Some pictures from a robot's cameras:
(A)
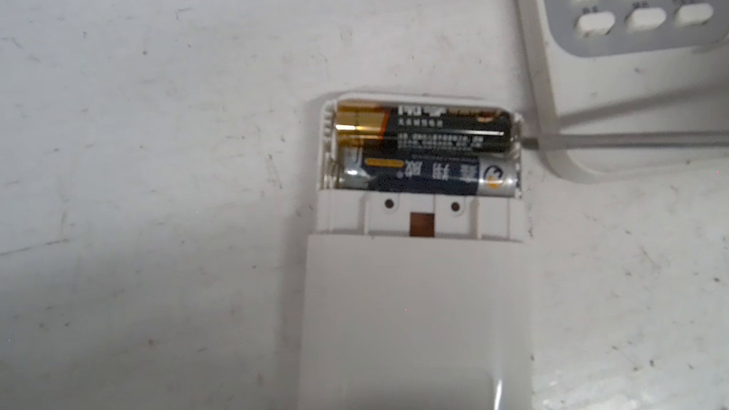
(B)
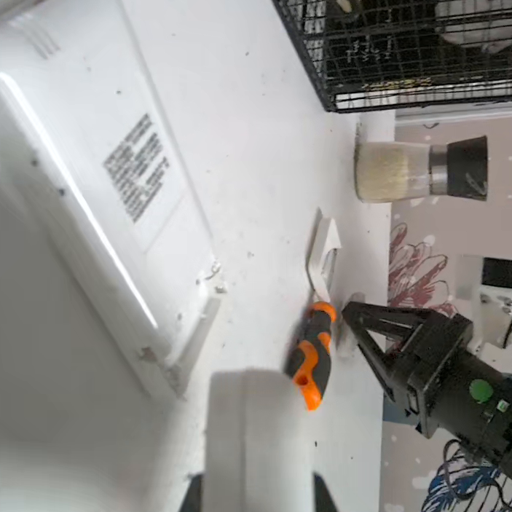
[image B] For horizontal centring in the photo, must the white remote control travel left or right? Right
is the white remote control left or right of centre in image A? Right
